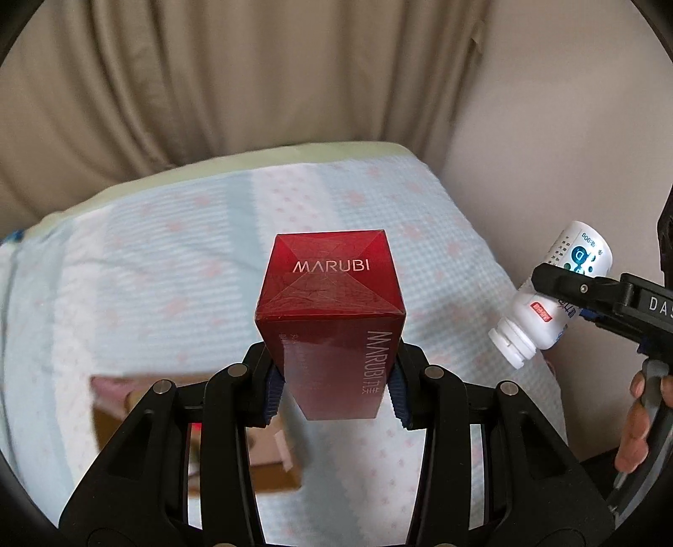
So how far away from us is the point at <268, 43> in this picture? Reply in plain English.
The camera's distance to the point at <268, 43> comes out to 441 millimetres.
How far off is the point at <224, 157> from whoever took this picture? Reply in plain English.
The point at <224, 157> has a depth from the camera of 666 millimetres.
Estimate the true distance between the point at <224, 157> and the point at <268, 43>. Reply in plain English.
The Euclidean distance from the point at <224, 157> to the point at <268, 43> measures 353 millimetres.
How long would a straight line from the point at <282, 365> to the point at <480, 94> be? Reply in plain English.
A string stretched from the point at <282, 365> to the point at <480, 94> would measure 884 millimetres.
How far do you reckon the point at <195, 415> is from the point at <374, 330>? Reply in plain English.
The distance separating the point at <195, 415> and the point at <374, 330> is roughly 62 millimetres.
